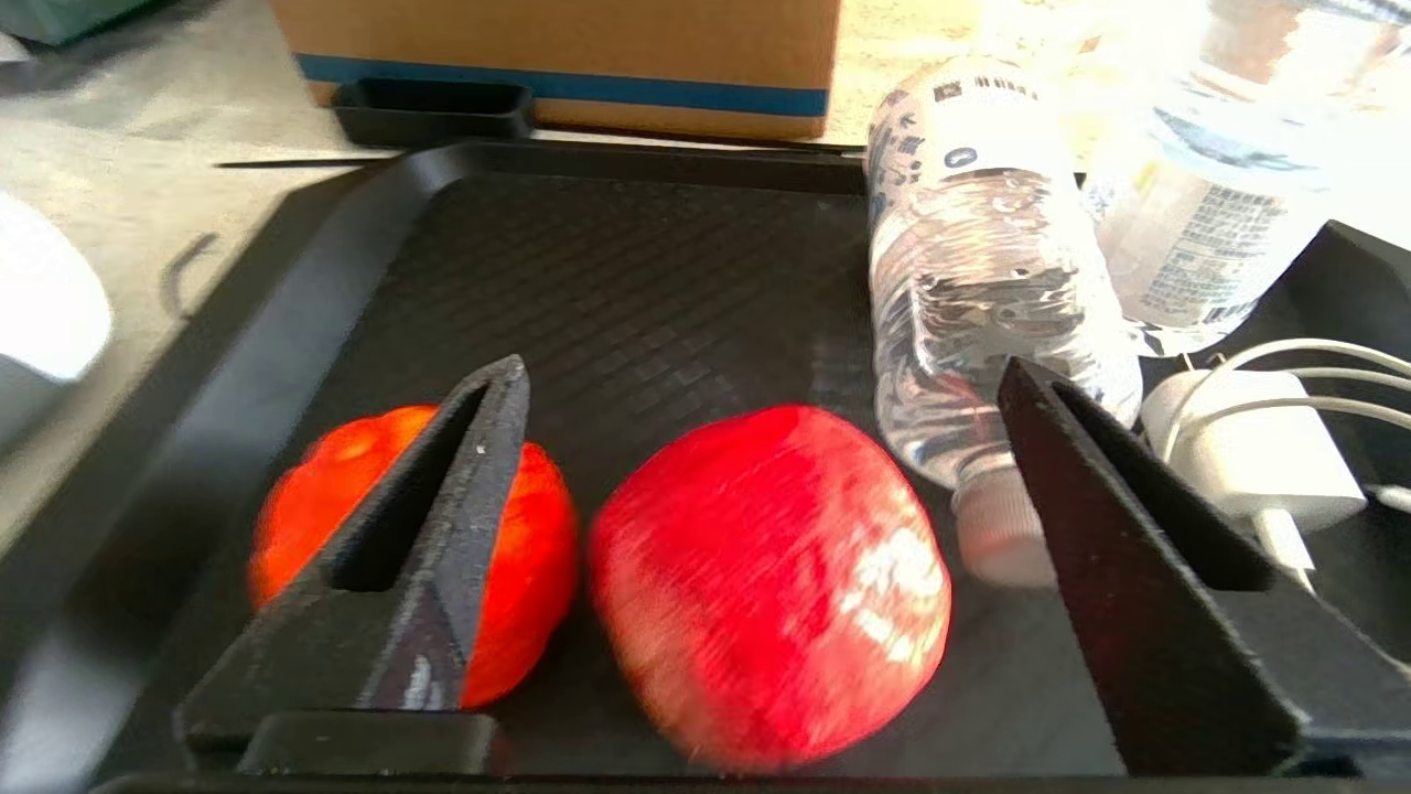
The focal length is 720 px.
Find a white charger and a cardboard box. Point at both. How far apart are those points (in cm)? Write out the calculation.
White charger: at (1257, 459), depth ≈ 19.9 cm
Cardboard box: at (702, 67), depth ≈ 35.1 cm
Gap across the image ≈ 23.5 cm
Depth gap = 35.1 − 19.9 = 15.2 cm
Straight-line distance = √(gap across the image² + depth gap²) = √(23.5² + 15.2²) = 28.0 cm
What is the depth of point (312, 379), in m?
0.268
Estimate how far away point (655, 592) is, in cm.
14.5
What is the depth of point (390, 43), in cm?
36.6
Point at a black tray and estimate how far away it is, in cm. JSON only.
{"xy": [648, 266], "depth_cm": 29.8}
